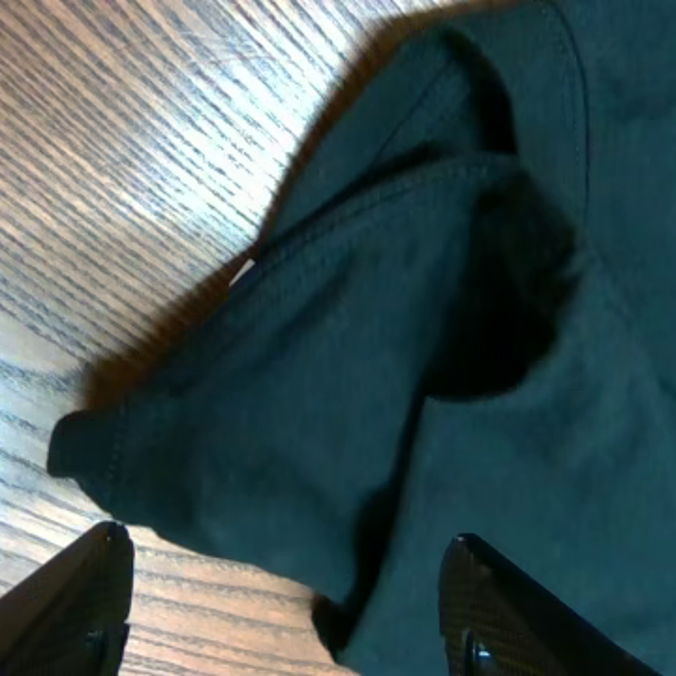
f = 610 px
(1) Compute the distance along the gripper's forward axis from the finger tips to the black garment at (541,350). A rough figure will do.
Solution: 76 millimetres
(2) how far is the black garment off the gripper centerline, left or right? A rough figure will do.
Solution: 68 millimetres right
